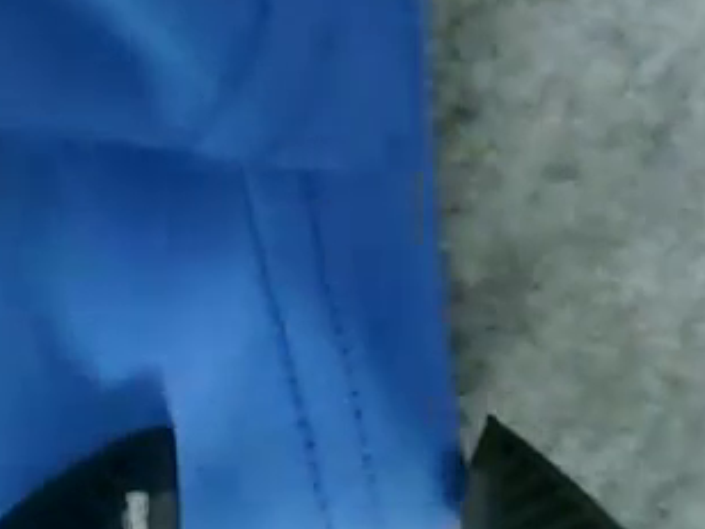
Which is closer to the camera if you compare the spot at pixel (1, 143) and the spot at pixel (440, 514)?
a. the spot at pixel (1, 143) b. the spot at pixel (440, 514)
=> a.
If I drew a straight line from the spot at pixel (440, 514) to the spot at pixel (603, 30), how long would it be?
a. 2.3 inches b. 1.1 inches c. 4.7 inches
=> a.
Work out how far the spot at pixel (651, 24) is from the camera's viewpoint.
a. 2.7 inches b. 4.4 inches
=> b.
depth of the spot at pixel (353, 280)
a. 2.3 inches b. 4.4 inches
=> b.
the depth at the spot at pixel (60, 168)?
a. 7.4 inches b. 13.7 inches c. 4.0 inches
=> c.
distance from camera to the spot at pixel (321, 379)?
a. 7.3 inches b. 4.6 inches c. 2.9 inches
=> b.
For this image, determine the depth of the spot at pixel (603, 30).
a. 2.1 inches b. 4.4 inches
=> b.
